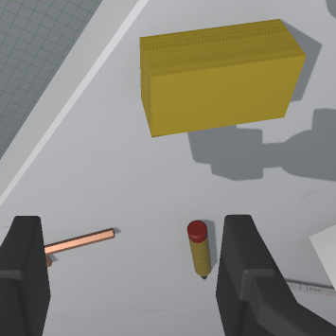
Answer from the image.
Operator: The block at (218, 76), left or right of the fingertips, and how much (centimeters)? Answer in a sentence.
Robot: Lining my fingers up with the block at (218, 76) takes a sideways move of 2.8 centimeters right.
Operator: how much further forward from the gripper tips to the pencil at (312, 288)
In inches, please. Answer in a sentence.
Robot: The forward offset of the pencil at (312, 288) from the gripper's fingertips along the tool axis is 7.8 inches.
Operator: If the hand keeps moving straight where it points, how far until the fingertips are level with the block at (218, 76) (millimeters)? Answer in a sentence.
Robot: Looking down the gripper's axis, the fingertips are behind the block at (218, 76) by 54 millimeters.
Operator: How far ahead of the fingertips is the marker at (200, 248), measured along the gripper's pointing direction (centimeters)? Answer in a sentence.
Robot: Along the gripper's pointing direction, the marker at (200, 248) lies ahead of the fingertips by 12.2 centimeters.
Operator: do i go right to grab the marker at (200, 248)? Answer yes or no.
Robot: yes
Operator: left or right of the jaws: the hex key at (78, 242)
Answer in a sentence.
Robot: To bring the tool in line with the hex key at (78, 242), nudge it left.
